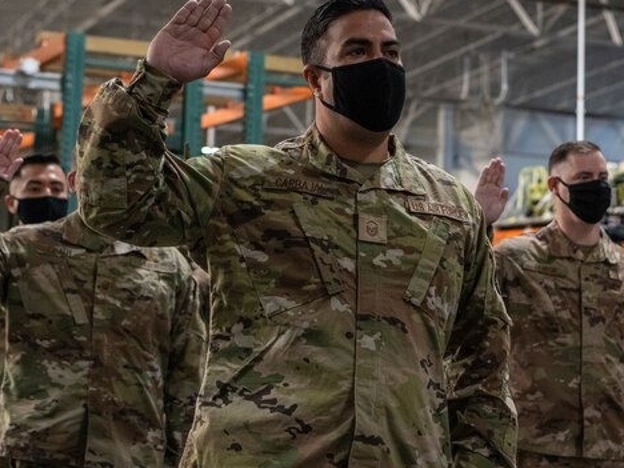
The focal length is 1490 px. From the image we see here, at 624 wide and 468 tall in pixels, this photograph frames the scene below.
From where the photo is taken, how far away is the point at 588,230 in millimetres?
5338

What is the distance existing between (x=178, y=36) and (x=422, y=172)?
0.69 m

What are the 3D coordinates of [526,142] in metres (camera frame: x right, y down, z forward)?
(5.20, -2.23, 35.99)

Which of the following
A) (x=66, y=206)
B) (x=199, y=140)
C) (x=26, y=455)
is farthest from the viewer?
(x=199, y=140)

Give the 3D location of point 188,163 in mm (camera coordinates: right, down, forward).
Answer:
(-253, -146, 3085)

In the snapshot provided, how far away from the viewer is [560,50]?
31.9m

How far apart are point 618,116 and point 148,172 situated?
3344cm

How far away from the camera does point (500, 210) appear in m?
4.48

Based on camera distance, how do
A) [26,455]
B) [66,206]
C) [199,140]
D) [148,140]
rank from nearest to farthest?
[148,140], [26,455], [66,206], [199,140]

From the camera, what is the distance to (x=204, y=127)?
436 inches

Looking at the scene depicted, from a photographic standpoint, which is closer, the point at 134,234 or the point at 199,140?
the point at 134,234

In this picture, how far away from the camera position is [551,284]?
5261mm

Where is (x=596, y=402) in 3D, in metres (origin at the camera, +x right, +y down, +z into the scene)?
(0.98, 0.58, 5.10)

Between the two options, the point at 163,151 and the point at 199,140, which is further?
the point at 199,140

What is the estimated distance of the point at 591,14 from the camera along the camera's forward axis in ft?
91.7

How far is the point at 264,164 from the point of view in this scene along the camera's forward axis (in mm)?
3110

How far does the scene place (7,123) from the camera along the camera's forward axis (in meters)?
10.3

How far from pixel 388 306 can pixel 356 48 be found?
54cm

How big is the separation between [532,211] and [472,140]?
17365 millimetres

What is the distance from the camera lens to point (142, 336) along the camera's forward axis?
190 inches

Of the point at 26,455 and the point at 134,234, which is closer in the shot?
the point at 134,234

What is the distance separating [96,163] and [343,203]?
0.54m

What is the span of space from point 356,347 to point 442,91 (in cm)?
3227
